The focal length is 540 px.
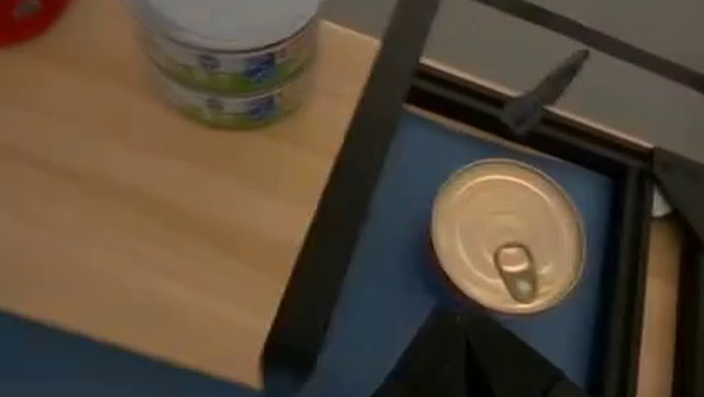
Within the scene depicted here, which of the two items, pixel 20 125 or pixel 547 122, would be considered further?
pixel 547 122

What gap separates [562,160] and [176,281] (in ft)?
0.817

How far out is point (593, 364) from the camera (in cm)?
29.6

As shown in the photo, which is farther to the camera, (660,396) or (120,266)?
(660,396)

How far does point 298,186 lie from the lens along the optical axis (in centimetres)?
27.2

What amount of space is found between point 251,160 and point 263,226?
36mm

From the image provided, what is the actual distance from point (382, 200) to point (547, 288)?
105 mm

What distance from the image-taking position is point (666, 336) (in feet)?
1.021

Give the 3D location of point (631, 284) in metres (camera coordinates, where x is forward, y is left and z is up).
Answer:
(0.307, -0.168, -0.052)

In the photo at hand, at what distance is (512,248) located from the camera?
0.277m

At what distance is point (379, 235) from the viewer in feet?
1.008

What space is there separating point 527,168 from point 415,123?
77mm

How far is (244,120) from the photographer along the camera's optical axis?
0.274m

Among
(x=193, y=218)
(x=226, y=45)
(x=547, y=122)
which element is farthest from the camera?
(x=547, y=122)

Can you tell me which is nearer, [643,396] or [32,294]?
[32,294]

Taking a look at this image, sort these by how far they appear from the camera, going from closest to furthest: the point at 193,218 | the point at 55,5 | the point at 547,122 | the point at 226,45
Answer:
the point at 226,45 → the point at 193,218 → the point at 55,5 → the point at 547,122

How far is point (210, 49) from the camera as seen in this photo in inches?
9.16

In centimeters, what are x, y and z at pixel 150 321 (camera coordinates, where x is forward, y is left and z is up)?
(23.8, 8.6, -5.3)

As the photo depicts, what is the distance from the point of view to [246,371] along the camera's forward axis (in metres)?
0.233

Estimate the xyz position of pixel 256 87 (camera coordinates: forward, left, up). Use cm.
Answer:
(25.4, 4.3, 5.0)

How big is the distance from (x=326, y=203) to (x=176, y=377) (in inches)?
4.47

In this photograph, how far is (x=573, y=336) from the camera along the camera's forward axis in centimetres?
30.1
